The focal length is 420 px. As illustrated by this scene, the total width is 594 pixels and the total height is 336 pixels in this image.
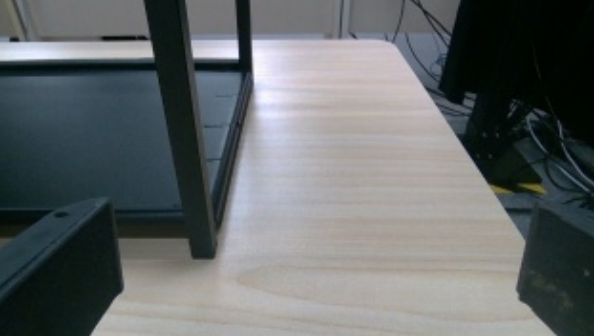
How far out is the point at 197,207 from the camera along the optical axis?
0.412 ft

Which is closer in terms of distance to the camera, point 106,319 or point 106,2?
point 106,319

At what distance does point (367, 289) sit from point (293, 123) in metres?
0.119

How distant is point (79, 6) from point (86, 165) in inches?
52.01

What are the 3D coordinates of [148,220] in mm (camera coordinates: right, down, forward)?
(-52, 18, 142)

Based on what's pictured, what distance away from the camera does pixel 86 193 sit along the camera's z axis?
6.19 inches

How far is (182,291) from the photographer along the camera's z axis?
0.415 feet

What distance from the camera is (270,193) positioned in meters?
0.172

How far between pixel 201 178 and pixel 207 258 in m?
0.034

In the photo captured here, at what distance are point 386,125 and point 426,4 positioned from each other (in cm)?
131.2

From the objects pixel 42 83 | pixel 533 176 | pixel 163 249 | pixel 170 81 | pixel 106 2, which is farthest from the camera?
pixel 106 2

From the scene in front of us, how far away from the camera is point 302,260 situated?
13.9cm

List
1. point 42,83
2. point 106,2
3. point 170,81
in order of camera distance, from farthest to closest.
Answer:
point 106,2 > point 42,83 > point 170,81

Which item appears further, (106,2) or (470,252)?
(106,2)

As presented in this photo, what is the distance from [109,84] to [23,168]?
0.304 feet

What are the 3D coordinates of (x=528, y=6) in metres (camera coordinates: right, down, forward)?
(0.462, -0.323, 0.860)

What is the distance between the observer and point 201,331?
0.375 feet

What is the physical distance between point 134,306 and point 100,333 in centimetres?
1.2

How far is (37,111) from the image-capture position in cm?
21.7

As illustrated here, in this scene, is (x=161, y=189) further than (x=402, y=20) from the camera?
No

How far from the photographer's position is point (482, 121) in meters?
0.995

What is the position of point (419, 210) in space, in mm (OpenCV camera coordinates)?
(48, 17, 165)

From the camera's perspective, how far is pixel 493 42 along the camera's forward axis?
3.261 ft
